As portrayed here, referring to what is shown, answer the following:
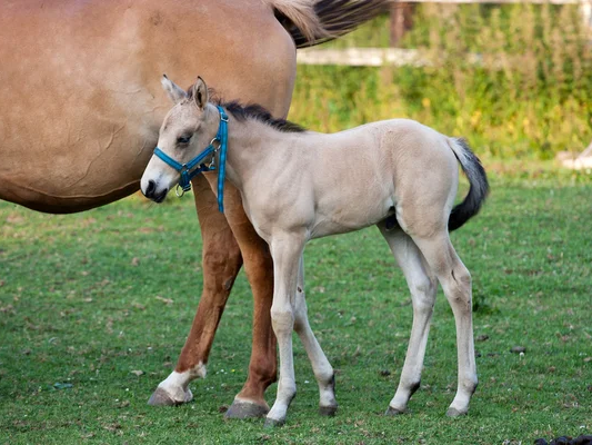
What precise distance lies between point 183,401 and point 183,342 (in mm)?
2814

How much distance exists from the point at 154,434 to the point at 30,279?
7467 mm

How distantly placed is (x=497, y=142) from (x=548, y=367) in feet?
47.8

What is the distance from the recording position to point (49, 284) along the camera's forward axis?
1644cm

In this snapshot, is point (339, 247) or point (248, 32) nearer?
point (248, 32)

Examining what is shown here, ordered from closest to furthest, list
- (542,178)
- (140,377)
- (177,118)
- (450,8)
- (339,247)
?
(177,118) → (140,377) → (339,247) → (542,178) → (450,8)

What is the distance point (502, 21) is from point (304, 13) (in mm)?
17511

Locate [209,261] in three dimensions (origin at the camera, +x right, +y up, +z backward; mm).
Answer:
(-499, -227, -11033)

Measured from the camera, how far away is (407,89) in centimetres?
2820

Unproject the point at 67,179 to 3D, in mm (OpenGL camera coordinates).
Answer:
(-1240, 232, -10394)

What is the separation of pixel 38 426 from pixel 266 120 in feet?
6.37

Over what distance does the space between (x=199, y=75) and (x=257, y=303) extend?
1.29m

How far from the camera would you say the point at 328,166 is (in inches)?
373

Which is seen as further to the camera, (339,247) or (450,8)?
(450,8)

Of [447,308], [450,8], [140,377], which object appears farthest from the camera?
[450,8]

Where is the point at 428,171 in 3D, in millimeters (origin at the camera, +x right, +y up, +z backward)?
(650, 249, -9428)

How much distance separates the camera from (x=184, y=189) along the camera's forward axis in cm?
924

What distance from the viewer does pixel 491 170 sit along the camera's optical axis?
76.4 ft

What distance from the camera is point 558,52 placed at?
2621 cm

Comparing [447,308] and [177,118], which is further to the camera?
[447,308]

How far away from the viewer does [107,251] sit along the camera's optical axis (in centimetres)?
1805

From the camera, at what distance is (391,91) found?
1101 inches

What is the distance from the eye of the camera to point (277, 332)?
9453mm
